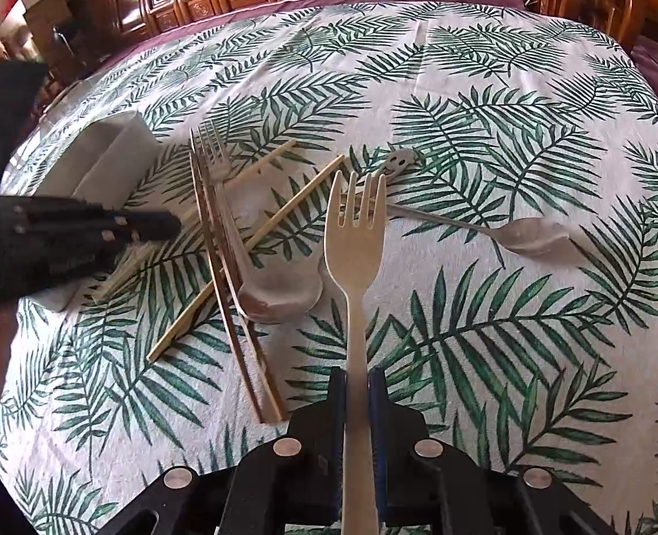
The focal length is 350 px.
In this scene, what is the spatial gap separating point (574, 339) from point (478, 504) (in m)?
0.135

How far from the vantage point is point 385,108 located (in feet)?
0.912

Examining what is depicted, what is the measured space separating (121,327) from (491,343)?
0.778ft

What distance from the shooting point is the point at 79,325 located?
0.752 ft

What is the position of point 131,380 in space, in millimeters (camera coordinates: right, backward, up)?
(-128, -192, -69)

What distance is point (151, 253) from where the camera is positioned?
24.7 cm

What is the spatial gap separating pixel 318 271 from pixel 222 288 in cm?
6.1

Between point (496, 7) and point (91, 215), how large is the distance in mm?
591

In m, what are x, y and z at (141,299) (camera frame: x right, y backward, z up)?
(-0.135, -0.226, -0.020)

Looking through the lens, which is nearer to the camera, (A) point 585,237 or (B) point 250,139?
(A) point 585,237

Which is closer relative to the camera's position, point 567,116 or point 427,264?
point 427,264

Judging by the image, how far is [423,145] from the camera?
24.4 centimetres

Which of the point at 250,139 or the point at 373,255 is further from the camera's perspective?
the point at 250,139

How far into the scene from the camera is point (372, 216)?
15.8 cm

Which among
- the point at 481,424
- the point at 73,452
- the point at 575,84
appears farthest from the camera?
the point at 575,84

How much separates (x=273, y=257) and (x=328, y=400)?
0.130 meters

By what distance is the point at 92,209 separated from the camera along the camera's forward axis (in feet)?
0.616

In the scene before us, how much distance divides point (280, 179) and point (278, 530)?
232 millimetres

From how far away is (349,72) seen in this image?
1.082ft

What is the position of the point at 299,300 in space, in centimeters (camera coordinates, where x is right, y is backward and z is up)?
(-1.6, -18.9, -1.8)

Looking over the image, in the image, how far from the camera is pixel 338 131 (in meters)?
0.272

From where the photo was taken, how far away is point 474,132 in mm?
243

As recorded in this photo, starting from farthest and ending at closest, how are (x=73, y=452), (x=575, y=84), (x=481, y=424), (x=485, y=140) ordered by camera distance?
(x=575, y=84)
(x=485, y=140)
(x=73, y=452)
(x=481, y=424)
